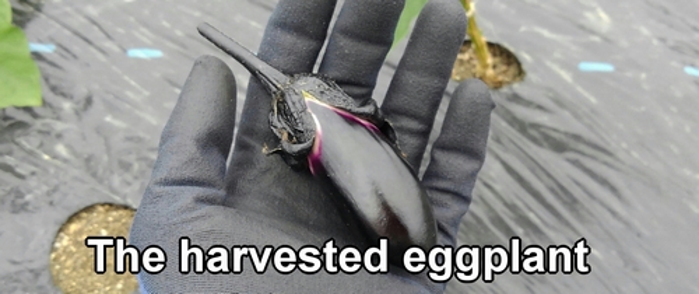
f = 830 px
The spot at [133, 48] and the eggplant at [343, 150] are 6.9 inches apart.
When the eggplant at [343, 150] and the spot at [133, 48] are compared by camera distance, the farther is the spot at [133, 48].
The range from the camera to the eggplant stem is 13.6 inches.
Looking through the camera, the spot at [610, 238] is about 15.9 inches away.
The camera is separated from the spot at [575, 209] by 16.1 inches.
